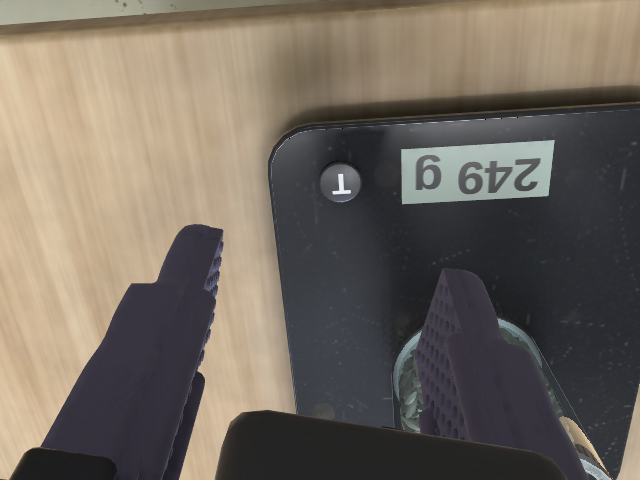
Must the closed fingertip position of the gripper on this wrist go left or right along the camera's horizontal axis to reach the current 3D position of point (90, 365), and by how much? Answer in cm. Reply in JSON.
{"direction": "left", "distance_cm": 3.8}

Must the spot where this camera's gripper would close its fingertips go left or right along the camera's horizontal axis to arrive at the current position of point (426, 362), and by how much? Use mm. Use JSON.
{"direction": "right", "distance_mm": 25}

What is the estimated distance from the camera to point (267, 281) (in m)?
0.295

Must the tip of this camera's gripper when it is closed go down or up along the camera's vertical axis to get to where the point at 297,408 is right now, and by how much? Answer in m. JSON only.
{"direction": "down", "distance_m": 0.072}

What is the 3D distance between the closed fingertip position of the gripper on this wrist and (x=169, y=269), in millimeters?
44

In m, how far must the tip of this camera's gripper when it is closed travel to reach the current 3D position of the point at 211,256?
0.035

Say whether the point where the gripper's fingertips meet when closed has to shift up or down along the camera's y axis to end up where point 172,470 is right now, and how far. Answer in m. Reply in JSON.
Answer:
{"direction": "down", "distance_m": 0.029}

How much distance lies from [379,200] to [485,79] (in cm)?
6.5

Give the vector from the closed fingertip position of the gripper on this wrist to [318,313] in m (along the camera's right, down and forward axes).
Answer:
(-0.002, 0.020, 0.124)

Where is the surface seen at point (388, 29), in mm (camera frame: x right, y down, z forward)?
(27, -83, 240)

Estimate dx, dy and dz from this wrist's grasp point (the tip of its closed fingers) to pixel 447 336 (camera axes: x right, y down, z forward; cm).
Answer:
(2.8, 0.8, -1.9)

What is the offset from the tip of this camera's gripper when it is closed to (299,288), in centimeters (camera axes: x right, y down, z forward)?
(-1.0, 0.8, 11.8)

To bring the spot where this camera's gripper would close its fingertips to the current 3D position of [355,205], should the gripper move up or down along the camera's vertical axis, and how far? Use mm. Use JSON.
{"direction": "up", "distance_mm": 28}

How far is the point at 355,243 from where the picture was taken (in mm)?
264

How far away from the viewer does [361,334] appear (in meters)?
0.287

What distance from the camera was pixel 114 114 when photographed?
0.847 ft

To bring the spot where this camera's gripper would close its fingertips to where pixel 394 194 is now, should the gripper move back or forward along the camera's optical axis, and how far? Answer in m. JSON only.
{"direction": "forward", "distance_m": 0.095}

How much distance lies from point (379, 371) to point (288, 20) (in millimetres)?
166

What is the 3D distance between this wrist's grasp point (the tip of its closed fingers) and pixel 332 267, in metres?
0.112
